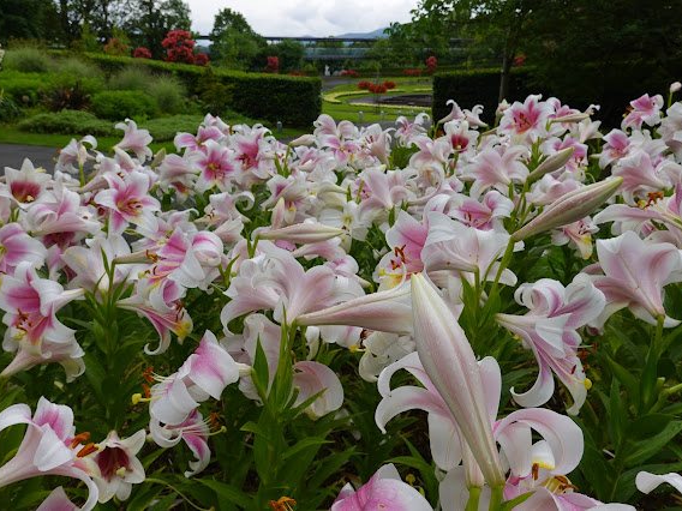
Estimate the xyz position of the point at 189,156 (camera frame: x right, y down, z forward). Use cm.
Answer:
(-63, -41, 236)

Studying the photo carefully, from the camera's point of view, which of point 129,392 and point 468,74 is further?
point 468,74

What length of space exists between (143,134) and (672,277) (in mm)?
2199

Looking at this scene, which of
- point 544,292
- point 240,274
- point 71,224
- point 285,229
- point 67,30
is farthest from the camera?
point 67,30

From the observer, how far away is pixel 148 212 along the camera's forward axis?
167 cm

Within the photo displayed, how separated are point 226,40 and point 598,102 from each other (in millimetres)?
23890

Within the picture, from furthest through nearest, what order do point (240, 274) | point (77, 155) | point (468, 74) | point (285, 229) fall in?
point (468, 74)
point (77, 155)
point (285, 229)
point (240, 274)

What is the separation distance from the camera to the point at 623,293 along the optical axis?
1.08 metres

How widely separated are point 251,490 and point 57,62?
19623 mm

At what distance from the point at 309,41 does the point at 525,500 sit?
66492mm

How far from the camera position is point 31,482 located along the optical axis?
113 cm

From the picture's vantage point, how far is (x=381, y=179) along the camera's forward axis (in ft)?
5.87

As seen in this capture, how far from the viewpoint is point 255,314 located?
1.04 m

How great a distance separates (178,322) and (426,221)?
591 mm

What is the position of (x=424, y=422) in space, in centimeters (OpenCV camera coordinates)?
(26, 53, 180)

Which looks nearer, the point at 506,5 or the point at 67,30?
the point at 506,5

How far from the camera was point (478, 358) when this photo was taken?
1.17m

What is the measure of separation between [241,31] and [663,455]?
48979 mm

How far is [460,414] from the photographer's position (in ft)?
1.73

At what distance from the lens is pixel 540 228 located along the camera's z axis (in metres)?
0.98

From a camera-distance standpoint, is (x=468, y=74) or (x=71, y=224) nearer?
(x=71, y=224)

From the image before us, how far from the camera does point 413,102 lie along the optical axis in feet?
95.0

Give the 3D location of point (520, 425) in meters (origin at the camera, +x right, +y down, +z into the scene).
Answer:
(0.20, 0.19, 0.63)
